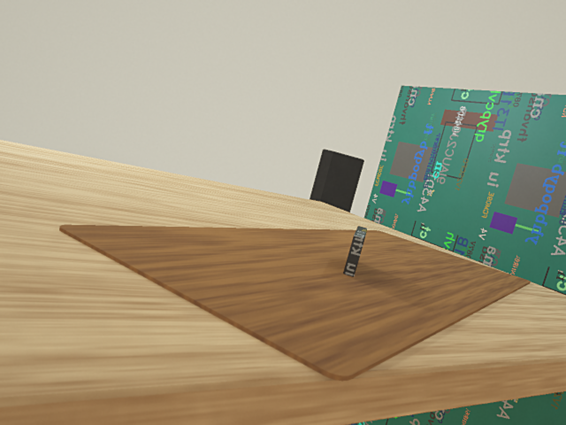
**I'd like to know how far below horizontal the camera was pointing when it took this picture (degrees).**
7

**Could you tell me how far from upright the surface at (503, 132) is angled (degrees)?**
0

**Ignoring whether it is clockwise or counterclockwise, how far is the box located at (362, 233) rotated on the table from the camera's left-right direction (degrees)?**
79

